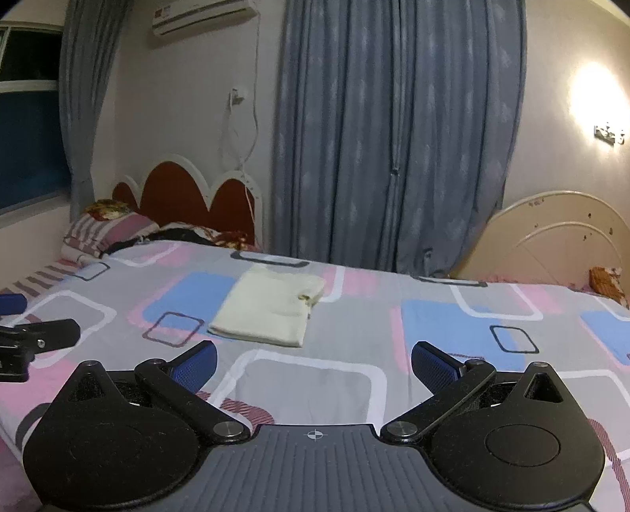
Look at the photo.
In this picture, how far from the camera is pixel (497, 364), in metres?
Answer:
0.441
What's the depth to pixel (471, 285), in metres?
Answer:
0.763
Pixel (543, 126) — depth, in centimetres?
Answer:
123.9
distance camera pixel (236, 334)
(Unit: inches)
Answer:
19.9
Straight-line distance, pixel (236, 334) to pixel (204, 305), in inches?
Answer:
5.5
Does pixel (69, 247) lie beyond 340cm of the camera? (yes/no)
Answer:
no
